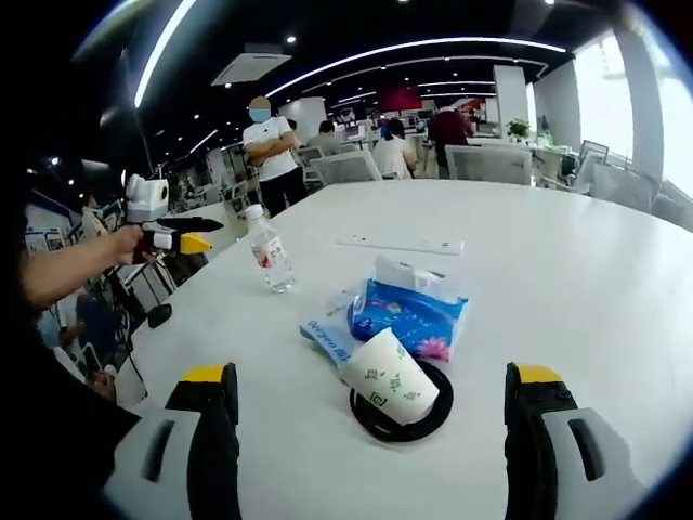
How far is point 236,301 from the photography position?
17.67 inches

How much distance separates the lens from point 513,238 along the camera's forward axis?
46.1 cm

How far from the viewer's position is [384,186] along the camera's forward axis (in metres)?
0.983

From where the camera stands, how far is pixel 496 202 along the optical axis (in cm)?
66.0

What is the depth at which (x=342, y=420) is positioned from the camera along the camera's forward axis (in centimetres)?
21.7

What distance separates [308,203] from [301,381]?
872 mm

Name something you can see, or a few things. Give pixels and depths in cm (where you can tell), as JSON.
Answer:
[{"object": "white table", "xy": [563, 249]}, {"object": "blue tissue pack", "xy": [408, 317], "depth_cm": 27.2}, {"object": "dark ceiling", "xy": [357, 22]}, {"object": "tipped paper cup", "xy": [387, 375], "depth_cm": 18.7}]

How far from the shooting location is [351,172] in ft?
3.753

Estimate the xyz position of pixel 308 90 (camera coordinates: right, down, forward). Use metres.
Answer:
(-1.395, -4.208, 4.273)

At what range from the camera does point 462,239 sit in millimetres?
496

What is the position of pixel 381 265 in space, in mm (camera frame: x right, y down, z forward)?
(21, 3, 292)

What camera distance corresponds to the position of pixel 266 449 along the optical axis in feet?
0.609

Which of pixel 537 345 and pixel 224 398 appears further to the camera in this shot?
pixel 537 345

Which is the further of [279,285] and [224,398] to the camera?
[279,285]

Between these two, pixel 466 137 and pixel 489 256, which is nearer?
pixel 489 256

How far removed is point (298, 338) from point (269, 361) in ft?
0.200

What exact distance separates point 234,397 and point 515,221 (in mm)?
674

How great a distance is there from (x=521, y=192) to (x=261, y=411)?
1007mm
